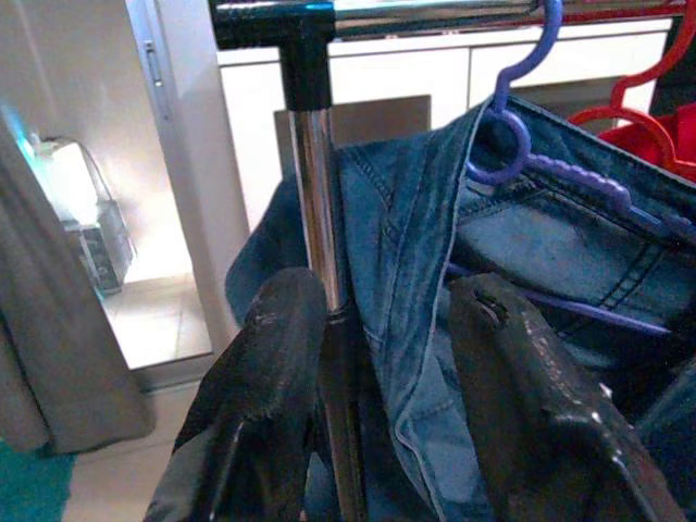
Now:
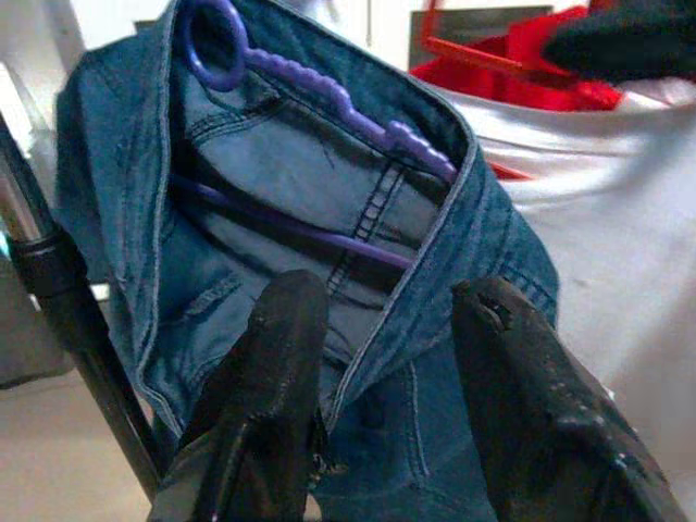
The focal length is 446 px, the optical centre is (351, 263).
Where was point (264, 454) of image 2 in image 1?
on the gripper
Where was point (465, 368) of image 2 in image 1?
on the gripper
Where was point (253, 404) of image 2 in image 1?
on the gripper
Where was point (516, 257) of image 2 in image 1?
out of view
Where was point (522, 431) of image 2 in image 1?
on the gripper
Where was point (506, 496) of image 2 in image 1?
on the gripper
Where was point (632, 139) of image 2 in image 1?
out of view
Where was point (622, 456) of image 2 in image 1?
on the gripper
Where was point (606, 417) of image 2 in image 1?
on the gripper
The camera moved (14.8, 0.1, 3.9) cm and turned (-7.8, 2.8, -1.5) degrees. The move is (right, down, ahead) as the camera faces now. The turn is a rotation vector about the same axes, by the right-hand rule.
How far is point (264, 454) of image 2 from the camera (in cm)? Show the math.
Match in image 1: it moves with the camera, so can't triangulate
Depth ~ 6.0 cm
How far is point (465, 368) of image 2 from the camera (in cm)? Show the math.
Match in image 1: it moves with the camera, so can't triangulate
Depth ~ 8.8 cm
